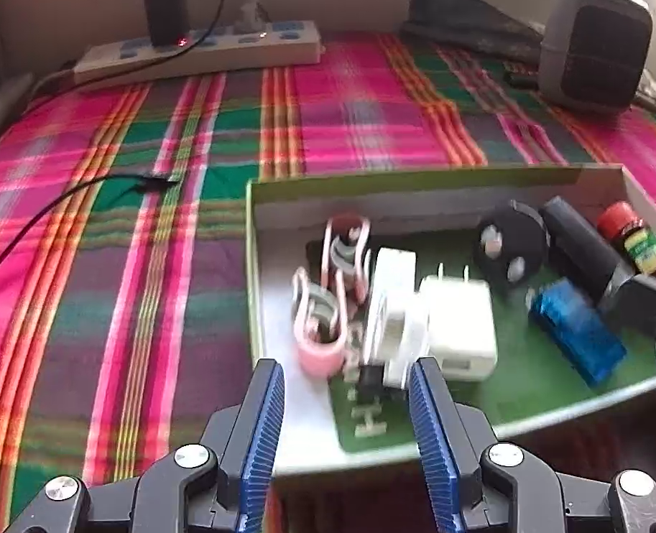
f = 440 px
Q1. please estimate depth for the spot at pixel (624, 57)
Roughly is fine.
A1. 0.32 metres.

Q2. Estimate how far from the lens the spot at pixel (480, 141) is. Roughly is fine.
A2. 0.32 metres.

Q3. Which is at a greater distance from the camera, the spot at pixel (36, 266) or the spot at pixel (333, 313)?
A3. The spot at pixel (36, 266).

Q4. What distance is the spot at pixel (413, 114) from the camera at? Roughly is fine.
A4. 0.34 metres.

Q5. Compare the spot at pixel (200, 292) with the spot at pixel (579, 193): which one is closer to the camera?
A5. The spot at pixel (200, 292).

